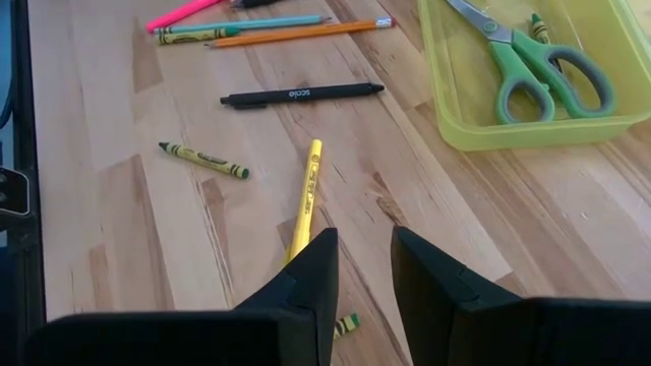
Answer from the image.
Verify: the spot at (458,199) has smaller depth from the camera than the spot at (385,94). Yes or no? yes
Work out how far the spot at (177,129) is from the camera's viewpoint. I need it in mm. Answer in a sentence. The distance from the camera to the spot at (177,129) comes out to 294 mm.
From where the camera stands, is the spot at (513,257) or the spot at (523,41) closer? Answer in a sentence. Checking the spot at (513,257) against the spot at (523,41), the one with less depth is the spot at (513,257).
